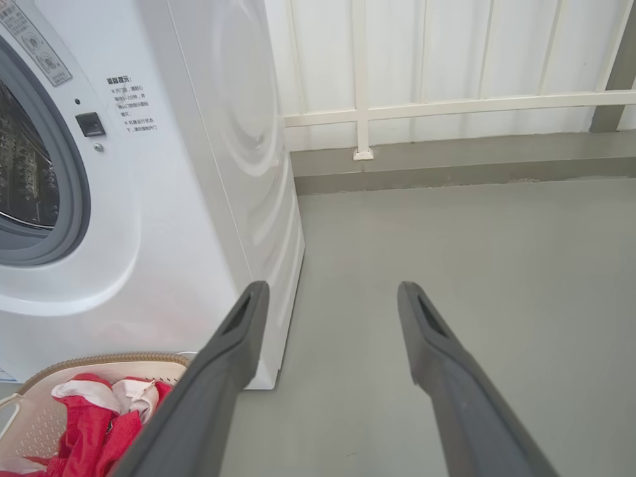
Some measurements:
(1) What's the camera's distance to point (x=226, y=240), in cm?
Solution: Point (x=226, y=240) sits about 39.6 cm away.
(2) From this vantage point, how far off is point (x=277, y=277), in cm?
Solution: Roughly 61.4 cm from the viewpoint.
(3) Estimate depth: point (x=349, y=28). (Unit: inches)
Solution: That's 40.1 in.
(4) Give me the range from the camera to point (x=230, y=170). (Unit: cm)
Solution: It's 41.2 cm away.
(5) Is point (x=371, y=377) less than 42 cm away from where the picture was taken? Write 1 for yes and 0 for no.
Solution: 0
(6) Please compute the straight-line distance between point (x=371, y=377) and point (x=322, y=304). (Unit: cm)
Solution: roughly 20.7 cm
